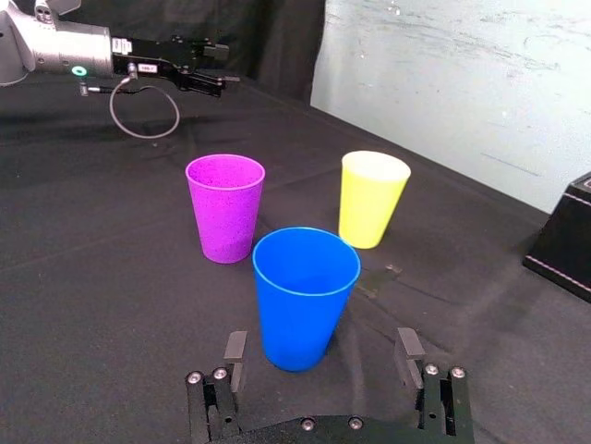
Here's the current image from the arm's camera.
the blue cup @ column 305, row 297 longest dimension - 0.089m
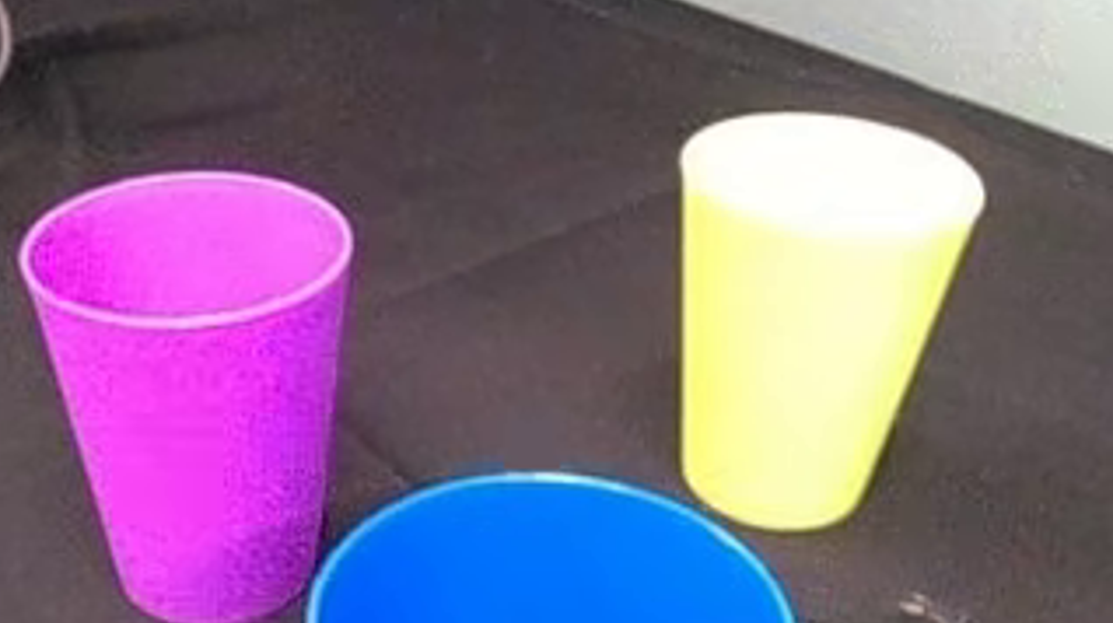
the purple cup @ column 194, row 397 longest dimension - 0.096m
